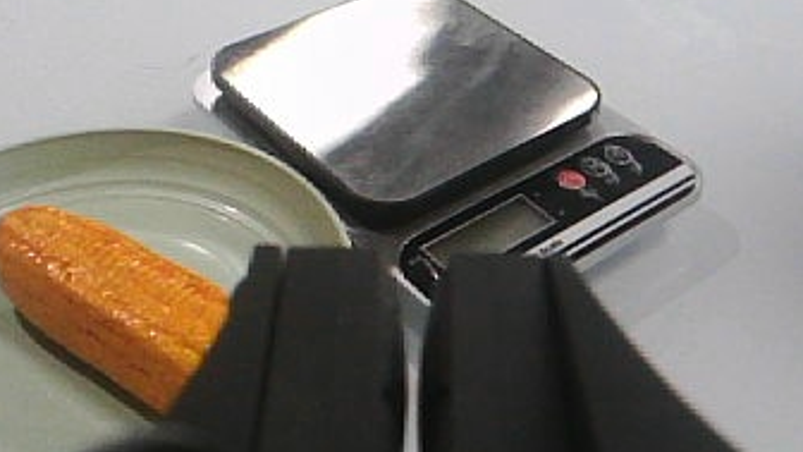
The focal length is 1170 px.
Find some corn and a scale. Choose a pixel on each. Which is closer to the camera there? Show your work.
Corn: pixel (115, 304), depth ≈ 39.5 cm
Scale: pixel (445, 132), depth ≈ 49.3 cm
Compare the depths: 39.5 < 49.3
Closer: corn
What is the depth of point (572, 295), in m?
0.103
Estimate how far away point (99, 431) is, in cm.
39.7
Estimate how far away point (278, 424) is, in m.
0.086
